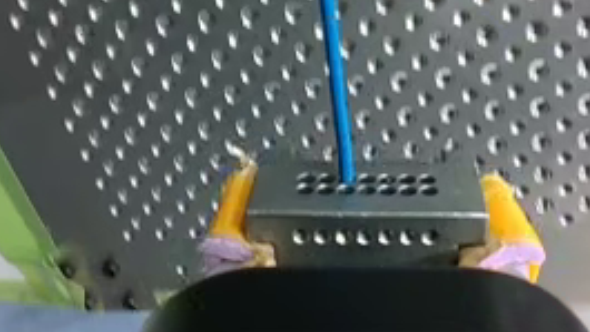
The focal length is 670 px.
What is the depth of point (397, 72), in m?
0.299
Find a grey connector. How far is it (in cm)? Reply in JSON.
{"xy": [364, 197], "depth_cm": 11.9}
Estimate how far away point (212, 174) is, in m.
0.349
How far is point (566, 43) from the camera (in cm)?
28.2
